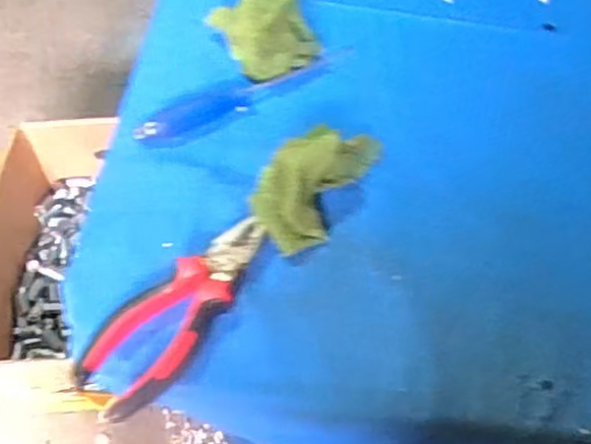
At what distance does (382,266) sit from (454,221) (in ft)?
0.23

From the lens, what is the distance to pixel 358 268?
439mm

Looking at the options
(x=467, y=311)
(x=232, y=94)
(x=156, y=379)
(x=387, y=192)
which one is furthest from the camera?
(x=232, y=94)

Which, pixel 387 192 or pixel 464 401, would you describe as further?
pixel 387 192

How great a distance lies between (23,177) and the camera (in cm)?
104.8

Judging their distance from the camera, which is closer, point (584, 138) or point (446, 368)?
point (446, 368)

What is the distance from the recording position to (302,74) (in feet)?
1.77

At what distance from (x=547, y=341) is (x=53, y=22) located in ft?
4.68

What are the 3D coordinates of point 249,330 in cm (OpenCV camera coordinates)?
(-2.9, 6.8, 40.8)

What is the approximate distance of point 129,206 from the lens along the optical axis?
0.46 metres

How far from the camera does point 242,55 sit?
0.53 m

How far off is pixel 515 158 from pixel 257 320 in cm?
24.2

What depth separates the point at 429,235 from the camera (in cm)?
45.9

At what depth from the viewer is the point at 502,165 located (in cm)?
50.0

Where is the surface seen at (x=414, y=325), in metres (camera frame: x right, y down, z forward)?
(0.076, 0.066, 0.417)

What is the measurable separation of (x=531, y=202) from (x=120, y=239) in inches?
11.70

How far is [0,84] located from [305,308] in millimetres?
1219

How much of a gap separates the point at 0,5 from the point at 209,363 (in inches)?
55.91

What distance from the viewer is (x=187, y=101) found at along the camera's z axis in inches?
20.33

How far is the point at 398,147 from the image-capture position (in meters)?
0.49

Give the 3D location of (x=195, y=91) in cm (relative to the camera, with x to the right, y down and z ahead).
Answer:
(-8.0, -10.4, 52.5)

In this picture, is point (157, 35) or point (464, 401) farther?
point (157, 35)

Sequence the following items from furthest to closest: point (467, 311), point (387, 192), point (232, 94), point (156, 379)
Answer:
point (232, 94), point (387, 192), point (467, 311), point (156, 379)
